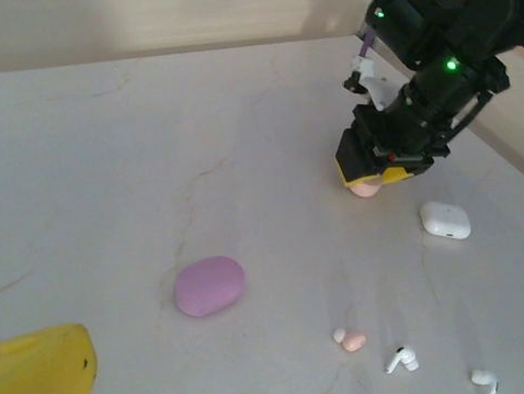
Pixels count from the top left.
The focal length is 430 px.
Question: Would you mind estimating how wide the white case seen at (445, 220) is, in centimetres? Tell me briefly.
Answer: About 4.0 centimetres.

Question: Looking at the purple case seen at (209, 285), how wide is it, in centimetres? Tell me briefly.
Answer: Probably around 6.0 centimetres.

Question: For this photo, is the purple case seen at (209, 285) or the white case seen at (445, 220) closer to the camera? Tell me briefly.
Answer: Going with the purple case.

Question: What's the camera's distance to the earbuds seen at (352, 340), in centimetres? Answer in a sentence.
Answer: I'd estimate 37.1 centimetres.

Question: The table seen at (94, 175) is how far from the camera, in centimetres? Tell me briefly.
Answer: Estimated at 43.0 centimetres.

Question: What is the maximum extent of the white case seen at (445, 220), in centimetres? Tell me briefly.
Answer: Maybe 6.0 centimetres.

